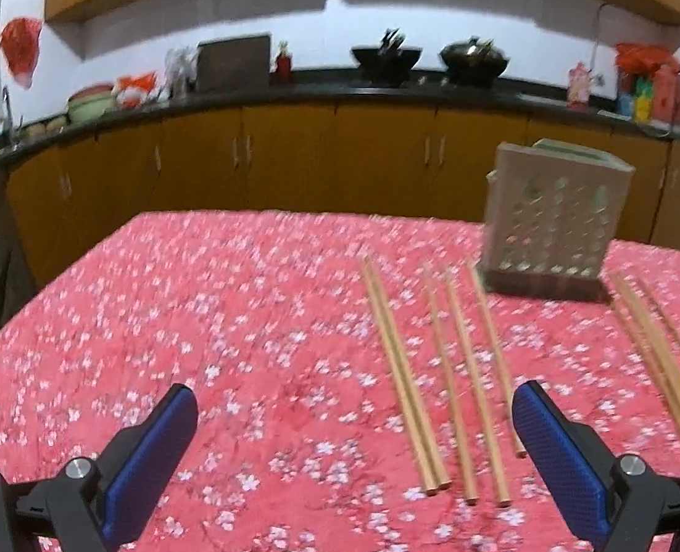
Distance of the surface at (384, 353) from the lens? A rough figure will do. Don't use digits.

twenty-eight centimetres

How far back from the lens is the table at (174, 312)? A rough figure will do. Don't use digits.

thirty-three centimetres

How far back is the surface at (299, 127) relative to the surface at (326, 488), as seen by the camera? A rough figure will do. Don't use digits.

one hundred twenty-one centimetres

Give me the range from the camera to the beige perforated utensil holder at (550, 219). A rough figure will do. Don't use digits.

thirty centimetres

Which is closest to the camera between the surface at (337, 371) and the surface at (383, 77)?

the surface at (337, 371)

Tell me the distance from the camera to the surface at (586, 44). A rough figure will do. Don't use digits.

one hundred forty-nine centimetres

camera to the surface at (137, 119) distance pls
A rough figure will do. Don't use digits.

one hundred forty-one centimetres

